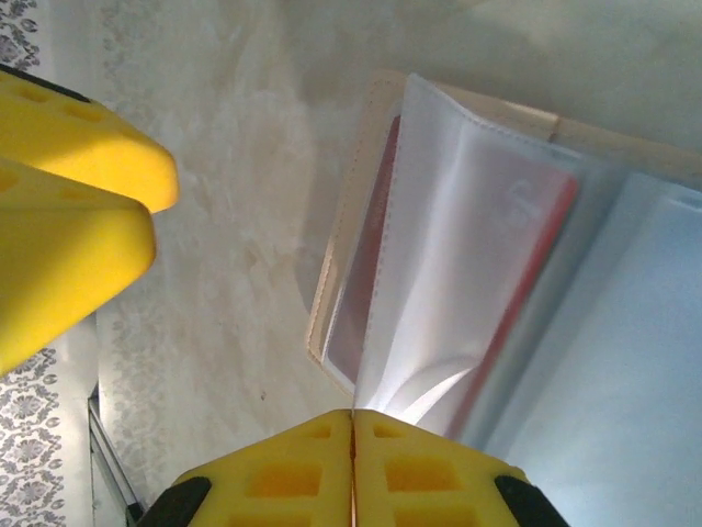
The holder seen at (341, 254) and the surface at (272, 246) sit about 48 millimetres from each other.
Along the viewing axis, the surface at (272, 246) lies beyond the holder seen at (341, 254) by 36 millimetres.
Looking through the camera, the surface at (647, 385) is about 79 millimetres away.
